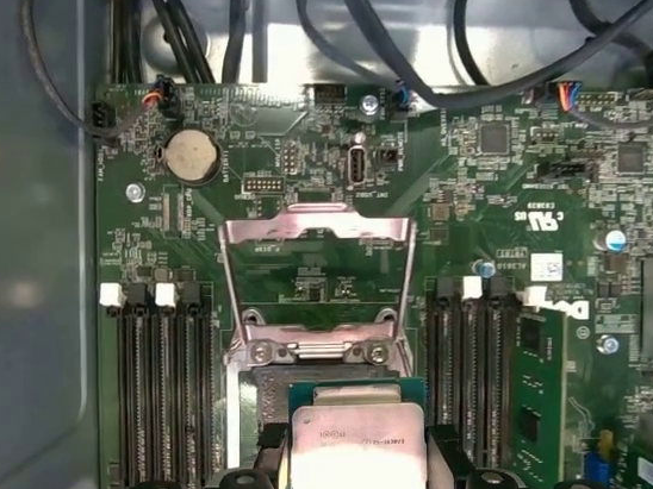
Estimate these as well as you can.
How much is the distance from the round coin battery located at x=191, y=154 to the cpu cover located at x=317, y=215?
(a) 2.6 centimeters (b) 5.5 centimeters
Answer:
b
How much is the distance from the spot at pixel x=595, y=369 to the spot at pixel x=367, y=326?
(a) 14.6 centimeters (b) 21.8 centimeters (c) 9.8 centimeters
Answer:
c
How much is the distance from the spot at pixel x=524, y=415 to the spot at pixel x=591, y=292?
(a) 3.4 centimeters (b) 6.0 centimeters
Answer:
b
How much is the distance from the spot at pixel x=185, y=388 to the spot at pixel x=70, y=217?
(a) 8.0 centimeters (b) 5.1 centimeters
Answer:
a
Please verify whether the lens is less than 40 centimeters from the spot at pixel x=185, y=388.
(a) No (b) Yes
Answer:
b
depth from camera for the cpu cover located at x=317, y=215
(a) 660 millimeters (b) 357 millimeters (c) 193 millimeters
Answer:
c
